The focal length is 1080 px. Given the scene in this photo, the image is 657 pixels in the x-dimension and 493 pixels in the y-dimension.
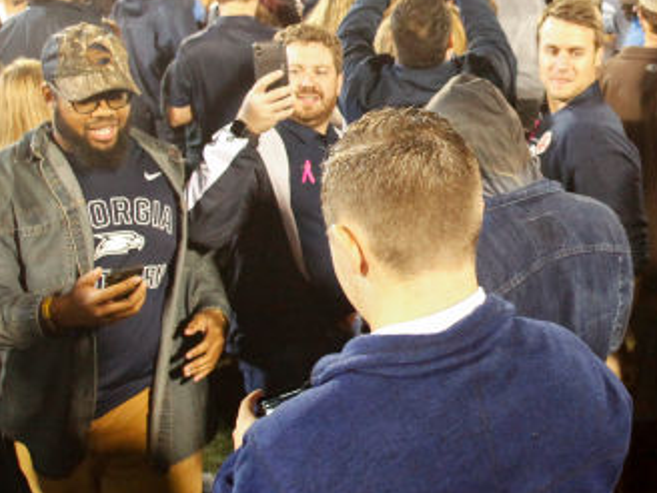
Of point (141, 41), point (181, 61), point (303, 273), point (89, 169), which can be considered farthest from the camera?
point (141, 41)

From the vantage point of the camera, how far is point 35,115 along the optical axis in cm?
408

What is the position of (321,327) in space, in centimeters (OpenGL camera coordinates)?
(-1, -30, -415)

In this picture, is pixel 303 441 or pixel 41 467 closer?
pixel 303 441

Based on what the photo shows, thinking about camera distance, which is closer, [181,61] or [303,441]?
[303,441]

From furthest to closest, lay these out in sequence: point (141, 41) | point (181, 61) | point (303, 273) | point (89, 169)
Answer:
1. point (141, 41)
2. point (181, 61)
3. point (303, 273)
4. point (89, 169)

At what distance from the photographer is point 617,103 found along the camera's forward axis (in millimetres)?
4453

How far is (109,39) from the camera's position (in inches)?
131

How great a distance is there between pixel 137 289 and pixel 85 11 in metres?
3.91

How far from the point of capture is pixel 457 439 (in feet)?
5.35

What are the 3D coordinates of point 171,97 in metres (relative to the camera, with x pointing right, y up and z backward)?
(-0.84, 0.83, -6.28)

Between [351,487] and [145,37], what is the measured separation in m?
6.02

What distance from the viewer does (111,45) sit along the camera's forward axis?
333 cm

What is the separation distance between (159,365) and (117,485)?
0.39 metres

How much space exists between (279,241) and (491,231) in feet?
4.60

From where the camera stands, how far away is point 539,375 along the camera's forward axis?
67.1 inches

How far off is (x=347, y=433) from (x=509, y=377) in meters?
0.27

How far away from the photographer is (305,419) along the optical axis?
1.63 metres

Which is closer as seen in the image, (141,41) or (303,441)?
(303,441)

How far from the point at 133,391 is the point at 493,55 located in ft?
6.68

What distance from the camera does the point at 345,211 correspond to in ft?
5.79

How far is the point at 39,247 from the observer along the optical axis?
133 inches

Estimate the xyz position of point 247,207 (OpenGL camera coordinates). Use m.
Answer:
(-0.26, 0.14, -3.81)
